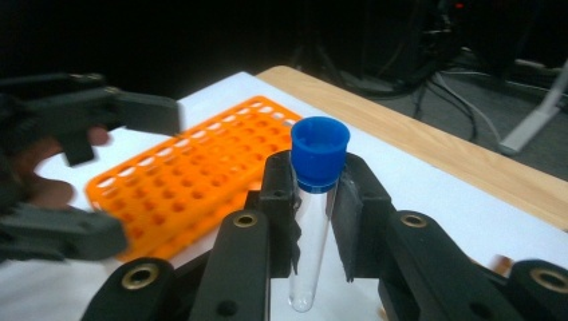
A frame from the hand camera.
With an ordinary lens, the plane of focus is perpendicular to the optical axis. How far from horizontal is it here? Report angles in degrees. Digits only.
48
